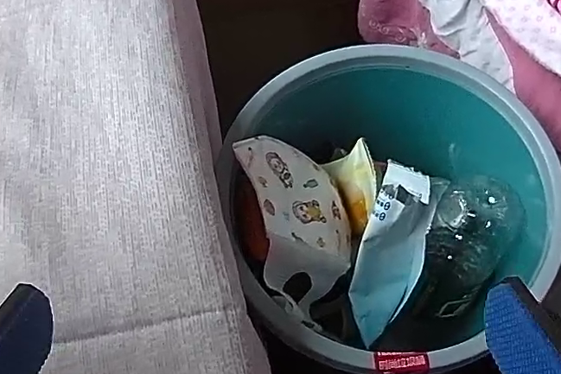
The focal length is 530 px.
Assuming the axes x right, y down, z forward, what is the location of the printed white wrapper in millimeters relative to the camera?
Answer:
[15, 39, 338]
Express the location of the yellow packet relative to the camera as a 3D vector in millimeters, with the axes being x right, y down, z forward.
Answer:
[63, 28, 380]
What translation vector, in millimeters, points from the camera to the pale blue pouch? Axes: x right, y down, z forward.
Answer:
[78, 83, 339]
